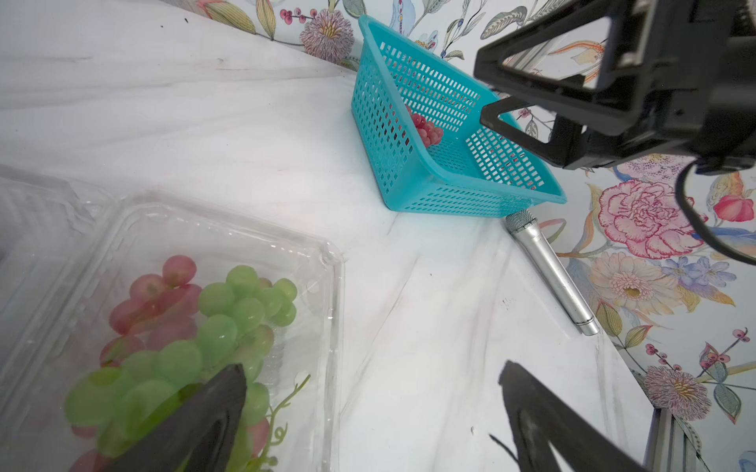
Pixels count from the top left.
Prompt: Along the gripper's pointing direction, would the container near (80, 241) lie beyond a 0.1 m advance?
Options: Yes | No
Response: No

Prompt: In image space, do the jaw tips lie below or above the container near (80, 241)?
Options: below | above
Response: below

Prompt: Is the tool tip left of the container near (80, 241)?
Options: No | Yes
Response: No

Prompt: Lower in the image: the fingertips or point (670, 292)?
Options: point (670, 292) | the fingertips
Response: the fingertips

